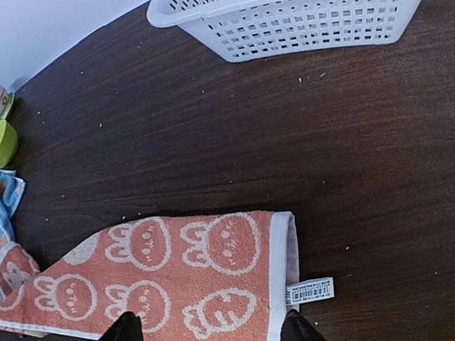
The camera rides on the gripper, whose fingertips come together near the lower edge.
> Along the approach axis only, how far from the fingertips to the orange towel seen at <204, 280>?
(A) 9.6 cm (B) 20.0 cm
A
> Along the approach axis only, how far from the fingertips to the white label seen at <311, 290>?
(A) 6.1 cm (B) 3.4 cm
A
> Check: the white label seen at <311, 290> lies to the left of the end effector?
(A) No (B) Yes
A
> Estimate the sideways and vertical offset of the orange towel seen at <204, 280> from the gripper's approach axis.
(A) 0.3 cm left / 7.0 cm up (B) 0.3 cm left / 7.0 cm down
B
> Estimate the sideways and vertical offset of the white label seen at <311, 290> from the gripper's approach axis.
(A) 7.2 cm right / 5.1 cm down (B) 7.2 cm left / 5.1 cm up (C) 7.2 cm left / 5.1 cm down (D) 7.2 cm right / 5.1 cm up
A
